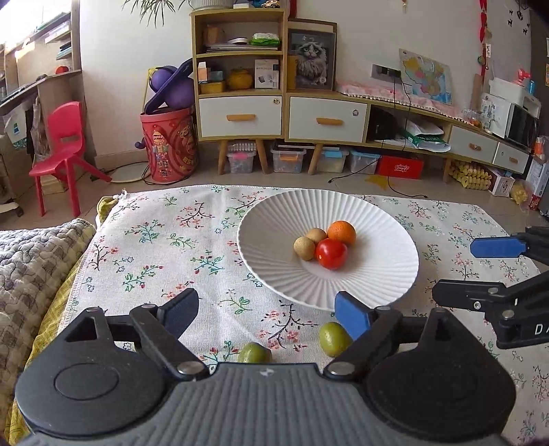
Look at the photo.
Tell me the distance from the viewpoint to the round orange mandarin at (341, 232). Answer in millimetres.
290

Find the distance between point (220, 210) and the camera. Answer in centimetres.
37.2

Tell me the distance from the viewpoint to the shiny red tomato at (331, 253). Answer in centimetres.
27.2

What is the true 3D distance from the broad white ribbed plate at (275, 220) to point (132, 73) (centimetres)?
132.2

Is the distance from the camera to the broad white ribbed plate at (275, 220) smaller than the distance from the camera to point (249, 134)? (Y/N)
Y.

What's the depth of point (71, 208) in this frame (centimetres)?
99.0

